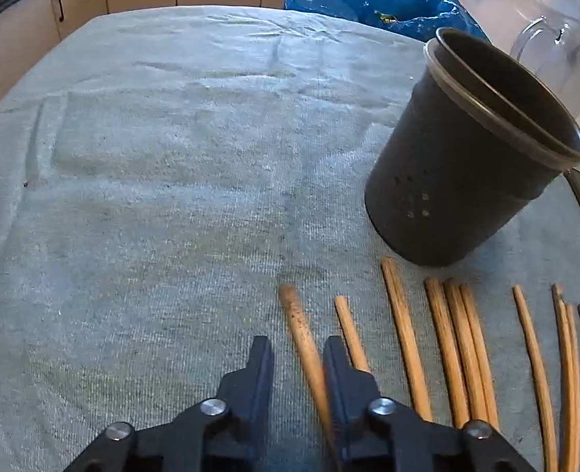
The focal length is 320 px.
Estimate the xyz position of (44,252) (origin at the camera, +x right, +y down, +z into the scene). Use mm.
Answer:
(-130, 5, 131)

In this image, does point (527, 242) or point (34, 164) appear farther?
point (527, 242)

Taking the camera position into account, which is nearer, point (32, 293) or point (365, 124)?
point (32, 293)

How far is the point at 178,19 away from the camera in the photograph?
0.30m

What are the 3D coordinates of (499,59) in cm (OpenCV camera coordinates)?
(10.3, -9.2, 11.4)

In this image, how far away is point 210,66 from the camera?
0.23 meters

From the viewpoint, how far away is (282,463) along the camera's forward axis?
0.10 meters

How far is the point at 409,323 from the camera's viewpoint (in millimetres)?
132

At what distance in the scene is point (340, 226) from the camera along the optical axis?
0.536 feet

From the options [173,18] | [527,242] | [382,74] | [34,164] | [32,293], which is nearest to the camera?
[32,293]

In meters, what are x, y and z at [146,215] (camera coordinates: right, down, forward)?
(-0.073, -0.012, 0.151)

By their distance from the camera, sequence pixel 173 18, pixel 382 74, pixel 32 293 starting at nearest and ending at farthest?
pixel 32 293
pixel 382 74
pixel 173 18

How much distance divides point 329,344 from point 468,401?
0.267ft

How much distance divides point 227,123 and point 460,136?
0.14 m

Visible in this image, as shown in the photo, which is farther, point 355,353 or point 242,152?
point 242,152

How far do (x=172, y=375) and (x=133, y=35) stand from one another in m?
0.35

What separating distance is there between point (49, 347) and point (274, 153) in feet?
0.53

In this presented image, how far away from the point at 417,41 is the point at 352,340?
410 mm

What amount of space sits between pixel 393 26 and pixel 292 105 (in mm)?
335

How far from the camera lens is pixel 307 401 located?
0.12 meters

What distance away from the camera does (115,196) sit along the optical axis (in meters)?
0.15

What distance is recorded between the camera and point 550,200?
0.22 meters

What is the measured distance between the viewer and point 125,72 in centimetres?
22.4
